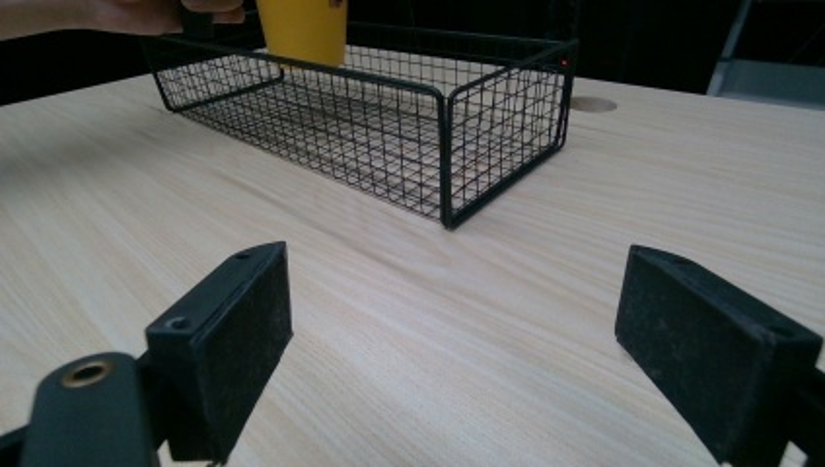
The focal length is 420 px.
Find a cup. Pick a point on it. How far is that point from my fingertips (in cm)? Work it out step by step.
Where the fingertips would meet: at (445, 257), depth: about 11.2 cm
Cup: at (302, 30), depth: about 31.3 cm
Forward = object depth - fingertip depth = 31.3 - 11.2 = 20.1 cm
Right of the fingertips: about -9.0 cm
Down from the fingertips: about -15.8 cm
Straight-line distance = sqrt(forward^2 + right^2 + down^2) = sqrt(20.1^2 + (-9.0)^2 + (-15.8)^2) = 27.1 cm
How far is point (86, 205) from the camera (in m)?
0.287
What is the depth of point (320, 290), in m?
0.205
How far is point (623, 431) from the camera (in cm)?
14.1
